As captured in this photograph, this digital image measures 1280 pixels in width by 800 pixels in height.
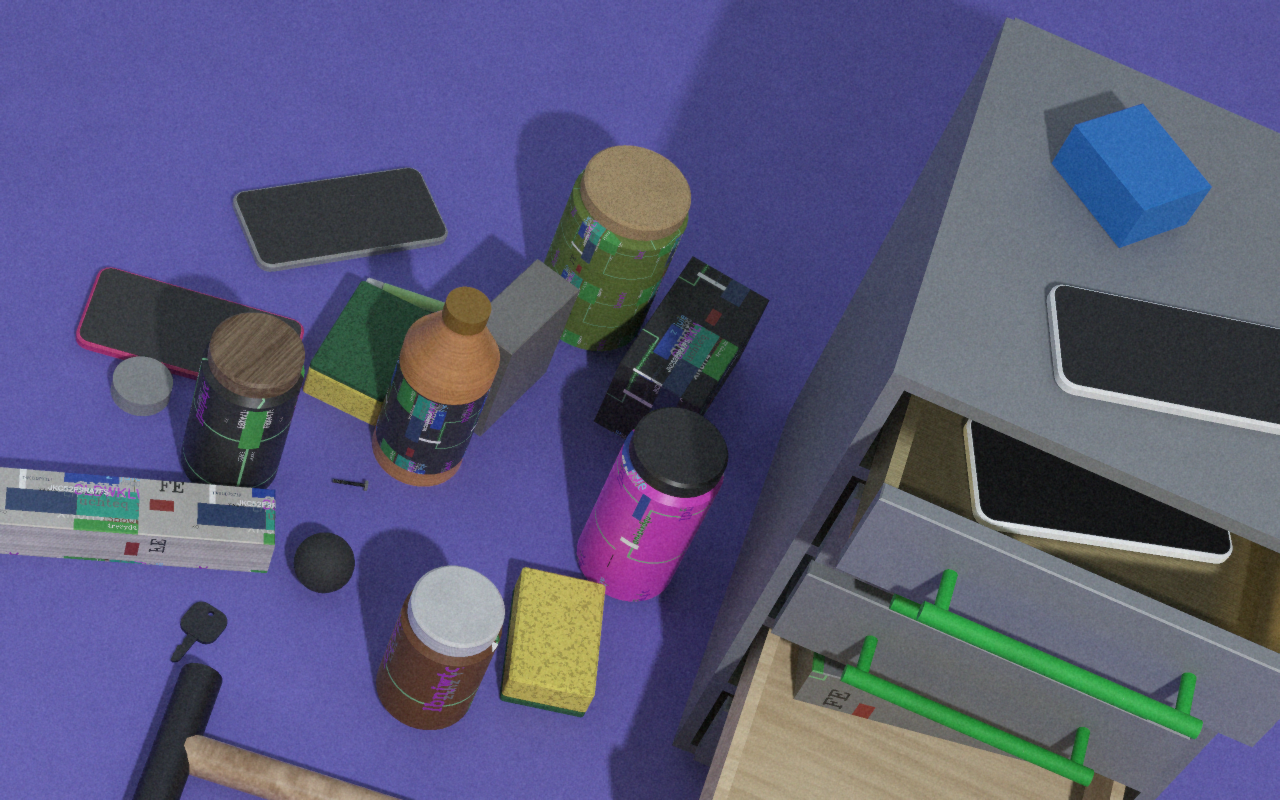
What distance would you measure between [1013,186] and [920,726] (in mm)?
364

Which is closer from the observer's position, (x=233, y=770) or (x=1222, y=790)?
(x=233, y=770)

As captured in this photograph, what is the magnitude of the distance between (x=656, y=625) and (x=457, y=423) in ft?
0.642

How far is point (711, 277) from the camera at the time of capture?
179.8 centimetres

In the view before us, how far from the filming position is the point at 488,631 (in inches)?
60.10

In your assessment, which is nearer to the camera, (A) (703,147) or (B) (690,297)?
(B) (690,297)

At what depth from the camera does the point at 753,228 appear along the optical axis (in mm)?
1940

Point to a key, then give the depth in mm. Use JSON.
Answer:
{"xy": [200, 627], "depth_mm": 1594}

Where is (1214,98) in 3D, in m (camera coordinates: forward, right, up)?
(2.186, 0.505, 0.265)

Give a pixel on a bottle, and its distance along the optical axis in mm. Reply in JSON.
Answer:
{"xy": [437, 391], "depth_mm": 1624}

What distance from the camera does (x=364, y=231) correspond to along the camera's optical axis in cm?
181.9

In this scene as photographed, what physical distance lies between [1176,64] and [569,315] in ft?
2.315

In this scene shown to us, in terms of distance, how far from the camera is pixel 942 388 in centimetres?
132.4

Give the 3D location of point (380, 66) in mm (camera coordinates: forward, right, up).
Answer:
(1932, -202, 259)

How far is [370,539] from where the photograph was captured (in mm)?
1673

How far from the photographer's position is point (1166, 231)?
1444 mm

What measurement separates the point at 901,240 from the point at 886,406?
0.827ft

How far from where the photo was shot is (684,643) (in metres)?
1.693

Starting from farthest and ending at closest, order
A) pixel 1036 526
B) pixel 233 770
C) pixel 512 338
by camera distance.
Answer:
pixel 512 338, pixel 233 770, pixel 1036 526
